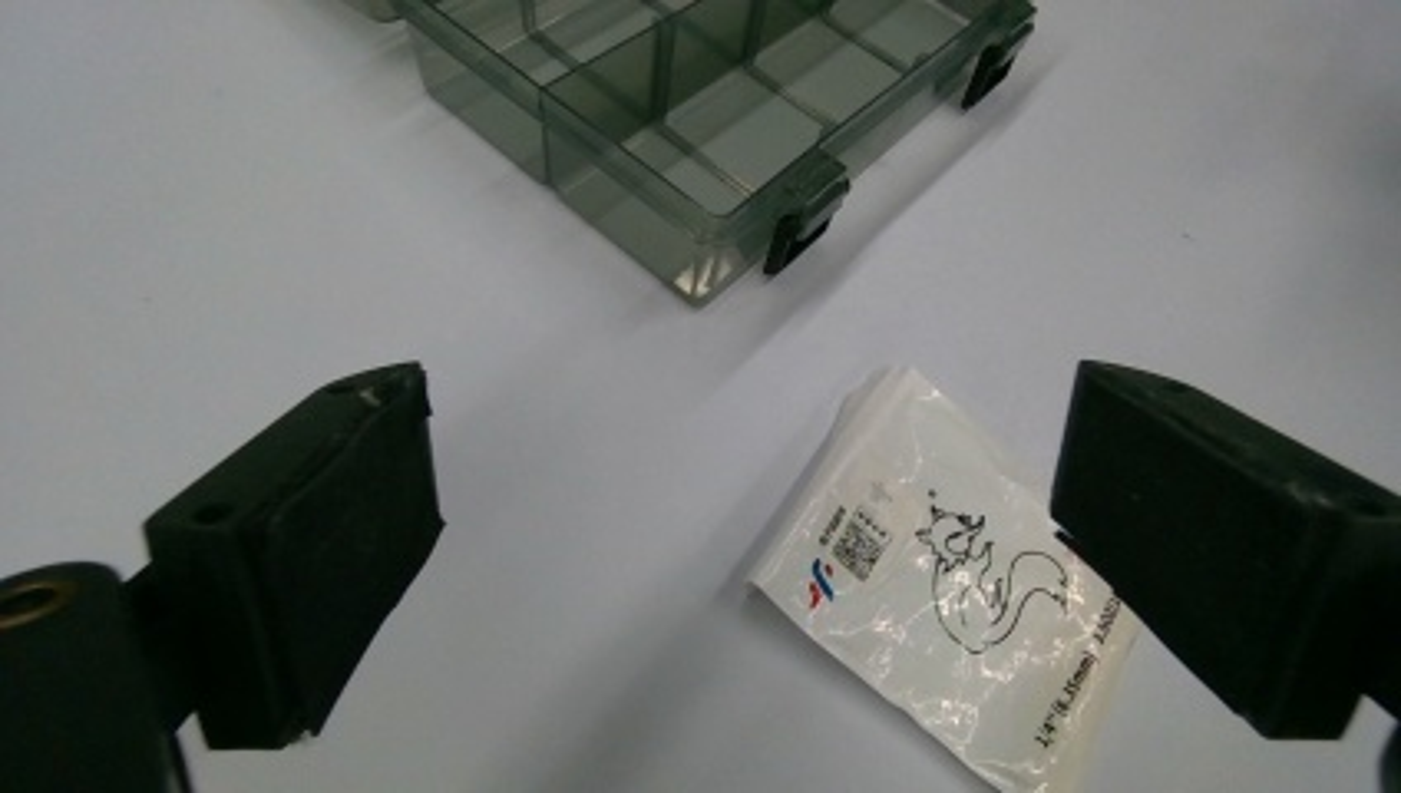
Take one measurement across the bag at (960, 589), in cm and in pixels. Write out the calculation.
Real size ≈ 8.6 cm
Edges: (821, 469), (1097, 706)
Size in the image = √((1097 − 821)² + (706 − 469)²) = 364 px
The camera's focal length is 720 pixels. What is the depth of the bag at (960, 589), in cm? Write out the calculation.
Distance from the camera = focal length × real size ÷ size in the image = 720 × 8.6 ÷ 364 = 17.0 cm
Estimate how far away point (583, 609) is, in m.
0.165
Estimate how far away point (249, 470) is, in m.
0.068
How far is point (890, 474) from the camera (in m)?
0.192
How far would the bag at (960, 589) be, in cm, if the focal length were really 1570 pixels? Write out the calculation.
Distance from the camera = focal length × real size ÷ size in the image = 1570 × 8.6 ÷ 364 = 37.1 cm
